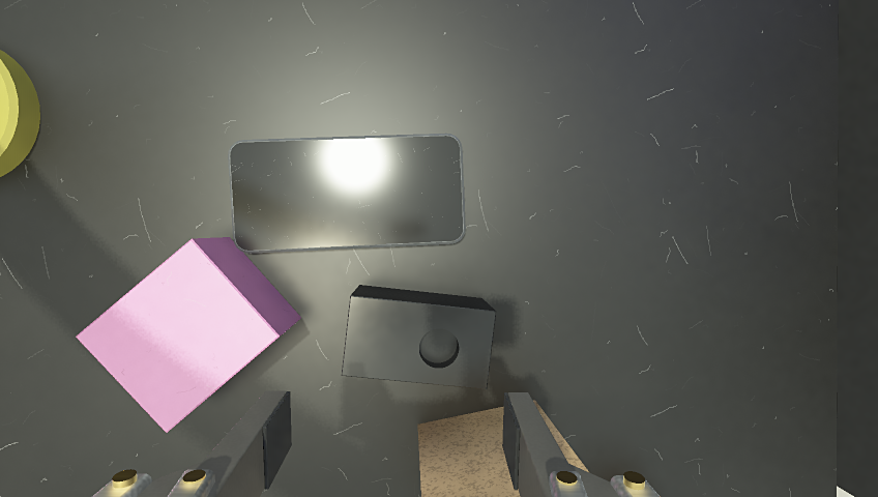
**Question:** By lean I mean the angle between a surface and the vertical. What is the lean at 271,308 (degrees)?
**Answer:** 0

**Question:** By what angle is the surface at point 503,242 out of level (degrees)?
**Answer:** 0

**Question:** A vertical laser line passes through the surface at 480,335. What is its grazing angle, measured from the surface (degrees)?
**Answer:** 90

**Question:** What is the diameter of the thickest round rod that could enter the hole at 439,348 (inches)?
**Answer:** 1

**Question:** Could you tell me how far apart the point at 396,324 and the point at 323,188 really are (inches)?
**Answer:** 4

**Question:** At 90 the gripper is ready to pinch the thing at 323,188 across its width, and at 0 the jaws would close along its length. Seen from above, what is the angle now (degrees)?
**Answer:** 3

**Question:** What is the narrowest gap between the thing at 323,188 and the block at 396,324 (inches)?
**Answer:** 1

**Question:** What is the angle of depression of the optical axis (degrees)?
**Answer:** 86

